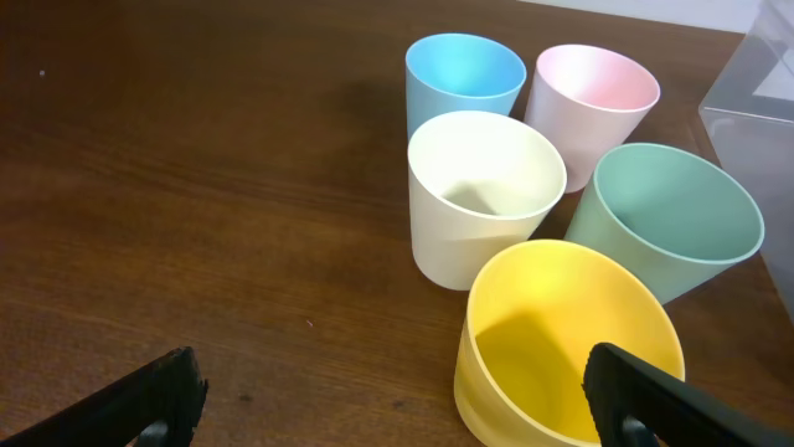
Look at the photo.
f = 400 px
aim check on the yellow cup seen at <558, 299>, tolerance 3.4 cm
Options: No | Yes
No
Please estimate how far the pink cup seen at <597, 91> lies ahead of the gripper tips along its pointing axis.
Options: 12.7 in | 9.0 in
9.0 in
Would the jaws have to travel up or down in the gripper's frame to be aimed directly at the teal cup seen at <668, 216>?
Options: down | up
down
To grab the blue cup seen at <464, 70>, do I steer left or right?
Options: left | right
right
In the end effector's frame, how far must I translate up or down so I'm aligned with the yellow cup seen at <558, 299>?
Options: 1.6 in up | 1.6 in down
1.6 in down
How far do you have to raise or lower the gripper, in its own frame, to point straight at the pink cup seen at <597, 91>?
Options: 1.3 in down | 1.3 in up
1.3 in up
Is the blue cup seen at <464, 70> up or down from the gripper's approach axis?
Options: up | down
up
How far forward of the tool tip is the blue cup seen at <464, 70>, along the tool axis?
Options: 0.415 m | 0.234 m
0.234 m
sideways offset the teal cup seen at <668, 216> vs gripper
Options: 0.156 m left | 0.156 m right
0.156 m right
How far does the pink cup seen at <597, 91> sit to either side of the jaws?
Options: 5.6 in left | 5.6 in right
5.6 in right
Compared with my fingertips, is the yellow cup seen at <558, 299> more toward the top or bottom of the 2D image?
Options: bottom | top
top
